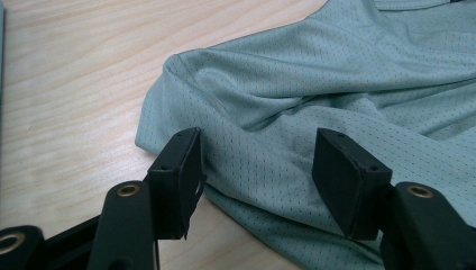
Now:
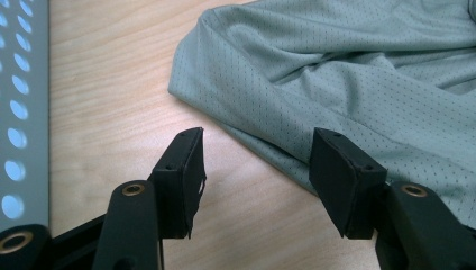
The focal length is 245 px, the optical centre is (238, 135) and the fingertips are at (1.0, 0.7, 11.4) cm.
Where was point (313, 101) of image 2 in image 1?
[291, 150]
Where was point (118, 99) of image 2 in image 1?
[79, 151]
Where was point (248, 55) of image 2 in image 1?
[219, 102]
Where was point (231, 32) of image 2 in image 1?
[200, 77]
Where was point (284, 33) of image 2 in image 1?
[258, 76]
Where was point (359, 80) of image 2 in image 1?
[342, 128]
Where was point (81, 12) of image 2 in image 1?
[41, 47]
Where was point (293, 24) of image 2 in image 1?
[267, 67]
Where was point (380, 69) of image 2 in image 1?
[363, 116]
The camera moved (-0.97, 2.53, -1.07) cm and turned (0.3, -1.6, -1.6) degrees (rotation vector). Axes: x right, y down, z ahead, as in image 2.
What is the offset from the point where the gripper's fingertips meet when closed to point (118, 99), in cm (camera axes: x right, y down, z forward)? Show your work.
Same point in image 1: (79, 151)
Lens distortion: small
Without the rotation = (79, 151) rotated by (-0.3, 1.6, 1.6) degrees = (88, 148)
Disparity in y = 148 - 99 = 49 px
Pixels from centre = 148 - 135 = 13 px
Depth = (focal length · move down - pixels from centre · move ahead) / disparity = (245 · 2.53 - 13 · (-1.07)) / 49 = (619.85 - (-13.91)) / 49 = 633.76 / 49 = 12.9 cm
Right of the camera = (x - centre x) · depth / focal length = (118 - 238) · 12.9 / 245 = -6.3 cm
Down from the camera = (y - centre y) · depth / focal length = (99 - 135) · 12.9 / 245 = -1.9 cm
From the fingertips = (right, down, depth) - fingertips = (-6.3, -1.9, 12.9) - (1.0, 0.7, 11.4) = (-7.3, -2.6, 1.5) cm
Between the fingers? no
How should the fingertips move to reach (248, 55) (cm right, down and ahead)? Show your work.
Same point in image 1: (219, 102)
Lens distortion: small
Without the rotation = (219, 102) rotated by (-0.3, 1.6, 1.6) degrees = (227, 103)
Disparity in y = 103 - 55 = 48 px
Pixels from centre = 103 - 135 = -32 px
Depth = (focal length · move down - pixels from centre · move ahead) / disparity = (245 · 2.53 - (-32) · (-1.07)) / 48 = (619.85 - 34.24) / 48 = 585.61 / 48 = 12.2 cm
Right of the camera = (x - centre x) · depth / focal length = (248 - 238) · 12.2 / 245 = 0.5 cm
Down from the camera = (y - centre y) · depth / focal length = (55 - 135) · 12.2 / 245 = -4.0 cm
From the fingertips = (right, down, depth) - fingertips = (0.5, -4.0, 12.2) - (1.0, 0.7, 11.4) = (-0.5, -4.7, 0.8) cm
Between the fingers? no
